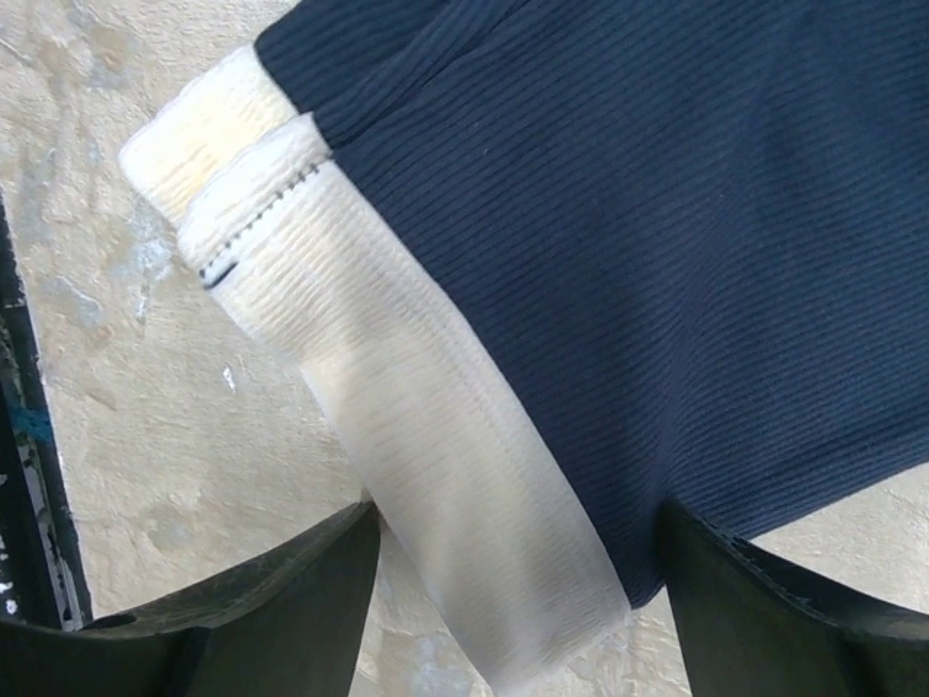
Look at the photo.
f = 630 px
Distance the end effector must still advance to come level with the navy fabric at <758, 211>? In centimeters, please. Format: JSON

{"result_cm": 3.0}

In image terms, is the navy fabric at <758, 211> left of the end effector? Format: JSON

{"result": false}

